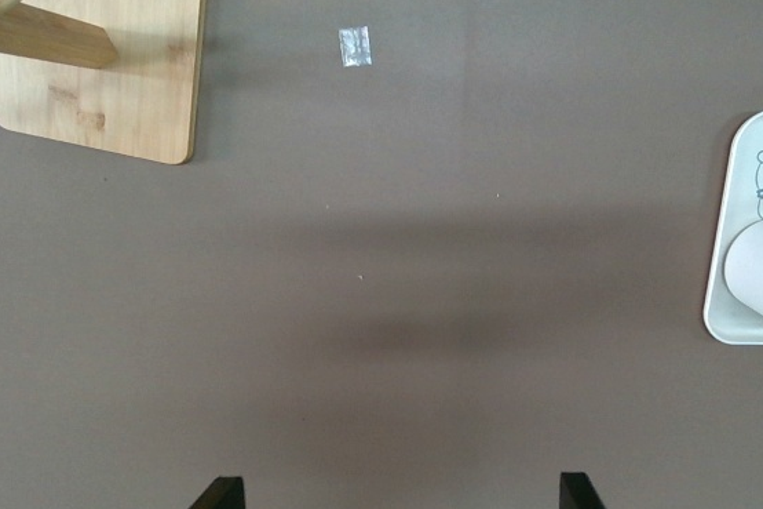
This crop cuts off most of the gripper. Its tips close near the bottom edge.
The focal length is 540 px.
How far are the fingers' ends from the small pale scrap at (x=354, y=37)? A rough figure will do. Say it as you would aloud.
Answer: Thirty-nine centimetres.
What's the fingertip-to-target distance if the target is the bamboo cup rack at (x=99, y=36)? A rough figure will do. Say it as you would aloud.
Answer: Forty-four centimetres.
